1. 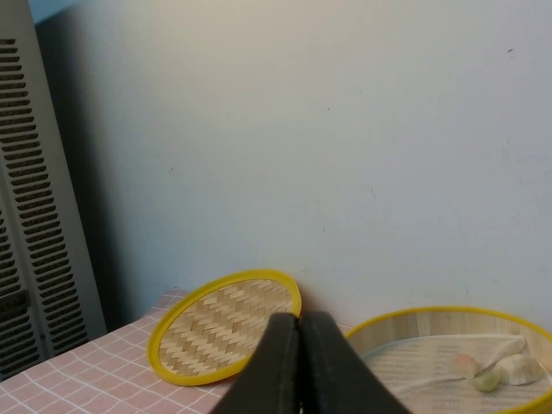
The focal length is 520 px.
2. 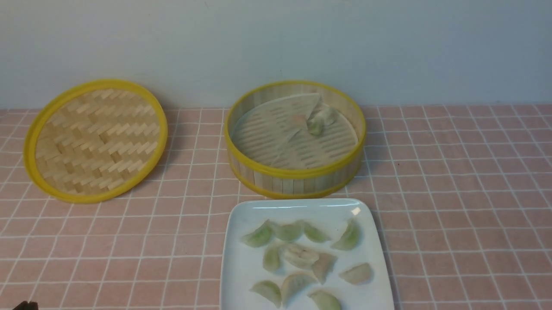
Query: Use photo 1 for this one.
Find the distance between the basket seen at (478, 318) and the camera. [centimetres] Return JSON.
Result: {"answer_cm": 67.1}
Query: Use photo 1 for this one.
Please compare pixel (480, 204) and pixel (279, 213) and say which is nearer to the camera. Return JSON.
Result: {"answer": "pixel (480, 204)"}
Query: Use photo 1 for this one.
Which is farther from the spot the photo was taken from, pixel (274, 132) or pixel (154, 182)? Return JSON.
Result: {"answer": "pixel (154, 182)"}
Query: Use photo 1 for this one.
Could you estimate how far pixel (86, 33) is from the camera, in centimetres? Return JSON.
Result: {"answer_cm": 109.4}
